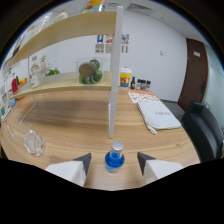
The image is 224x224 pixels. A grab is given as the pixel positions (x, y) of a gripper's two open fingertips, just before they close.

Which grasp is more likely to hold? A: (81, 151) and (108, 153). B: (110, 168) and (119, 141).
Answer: B

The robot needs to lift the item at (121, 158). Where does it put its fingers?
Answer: [[101, 153], [129, 154]]

